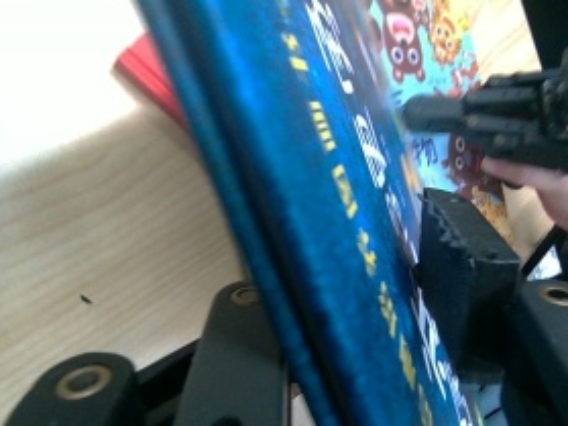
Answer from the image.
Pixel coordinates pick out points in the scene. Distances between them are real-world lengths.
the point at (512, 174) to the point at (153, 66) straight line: 10.2 inches
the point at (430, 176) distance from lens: 13.1 inches
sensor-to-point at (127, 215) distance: 9.1 inches
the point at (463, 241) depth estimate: 3.2 inches
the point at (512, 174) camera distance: 12.6 inches
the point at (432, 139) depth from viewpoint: 13.2 inches
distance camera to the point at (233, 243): 10.3 inches
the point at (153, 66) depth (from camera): 9.2 inches
